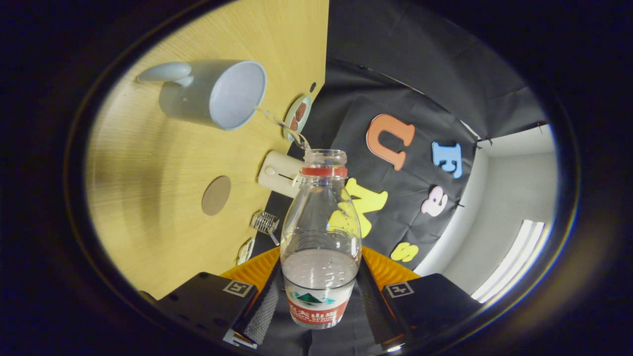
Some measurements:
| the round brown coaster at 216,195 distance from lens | 28.7 cm |
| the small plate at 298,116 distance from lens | 55.0 cm |
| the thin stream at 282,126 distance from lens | 47.7 cm |
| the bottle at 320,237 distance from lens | 9.5 cm |
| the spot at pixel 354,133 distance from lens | 80.2 cm |
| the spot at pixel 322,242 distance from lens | 9.4 cm |
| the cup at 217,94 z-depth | 8.1 cm |
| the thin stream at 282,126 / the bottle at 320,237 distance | 47.3 cm |
